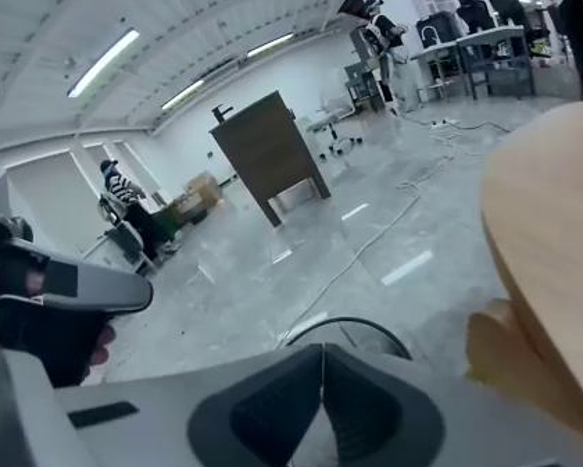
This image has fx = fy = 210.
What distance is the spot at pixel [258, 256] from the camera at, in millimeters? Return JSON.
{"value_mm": 1258}

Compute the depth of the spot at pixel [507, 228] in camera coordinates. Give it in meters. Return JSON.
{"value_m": 0.084}

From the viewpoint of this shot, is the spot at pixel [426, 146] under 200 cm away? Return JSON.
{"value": true}

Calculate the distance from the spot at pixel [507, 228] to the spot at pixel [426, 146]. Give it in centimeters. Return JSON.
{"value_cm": 158.6}

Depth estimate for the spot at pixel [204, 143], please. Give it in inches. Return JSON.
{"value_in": 210.6}

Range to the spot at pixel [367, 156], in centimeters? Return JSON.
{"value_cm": 172.6}

